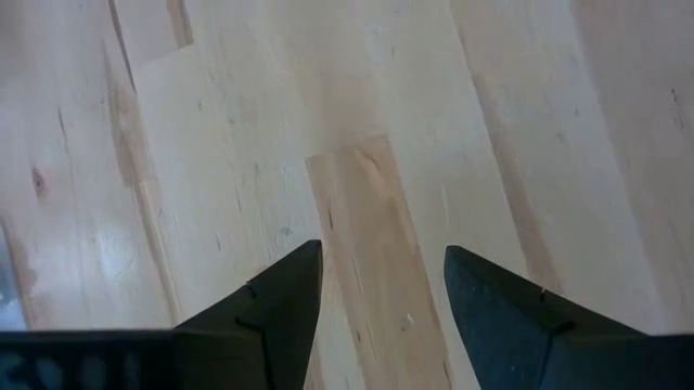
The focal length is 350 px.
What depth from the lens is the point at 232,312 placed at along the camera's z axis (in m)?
0.064

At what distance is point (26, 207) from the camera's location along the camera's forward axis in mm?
218

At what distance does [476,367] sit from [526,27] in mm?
143

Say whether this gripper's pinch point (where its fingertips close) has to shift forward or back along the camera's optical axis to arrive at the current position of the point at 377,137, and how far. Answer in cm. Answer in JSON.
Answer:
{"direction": "forward", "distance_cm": 5.9}

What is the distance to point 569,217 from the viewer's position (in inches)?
5.94

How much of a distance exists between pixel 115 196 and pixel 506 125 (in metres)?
0.214

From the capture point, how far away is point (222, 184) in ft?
0.615

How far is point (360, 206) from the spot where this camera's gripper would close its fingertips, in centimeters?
6.4

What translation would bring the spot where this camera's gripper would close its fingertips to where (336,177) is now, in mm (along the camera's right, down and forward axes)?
(-17, -29, 64)

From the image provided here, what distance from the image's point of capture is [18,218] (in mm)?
220

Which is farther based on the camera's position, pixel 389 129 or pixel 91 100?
pixel 91 100

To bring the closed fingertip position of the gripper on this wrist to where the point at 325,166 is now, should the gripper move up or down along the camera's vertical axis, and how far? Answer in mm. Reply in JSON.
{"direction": "up", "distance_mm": 35}

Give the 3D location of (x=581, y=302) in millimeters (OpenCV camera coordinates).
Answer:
(100, 45, 151)

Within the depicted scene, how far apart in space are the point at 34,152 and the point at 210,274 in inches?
5.59

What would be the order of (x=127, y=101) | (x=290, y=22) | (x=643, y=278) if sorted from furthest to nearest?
(x=127, y=101)
(x=290, y=22)
(x=643, y=278)

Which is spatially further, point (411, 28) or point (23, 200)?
point (23, 200)

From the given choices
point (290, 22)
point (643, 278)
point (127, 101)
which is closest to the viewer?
point (643, 278)

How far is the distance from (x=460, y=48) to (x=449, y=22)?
1.3 cm

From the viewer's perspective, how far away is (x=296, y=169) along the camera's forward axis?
17.8 centimetres

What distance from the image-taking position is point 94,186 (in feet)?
0.677

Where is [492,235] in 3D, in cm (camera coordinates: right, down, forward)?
(6.4, 1.7, 15.8)

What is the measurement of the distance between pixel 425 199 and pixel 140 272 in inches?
6.51

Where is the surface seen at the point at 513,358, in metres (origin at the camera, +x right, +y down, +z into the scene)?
(0.033, 0.032, 0.070)

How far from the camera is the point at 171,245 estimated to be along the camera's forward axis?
0.641ft

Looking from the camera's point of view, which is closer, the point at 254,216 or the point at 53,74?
the point at 254,216

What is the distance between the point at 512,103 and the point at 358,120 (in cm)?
7.0

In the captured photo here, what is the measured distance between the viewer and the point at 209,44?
0.615 ft
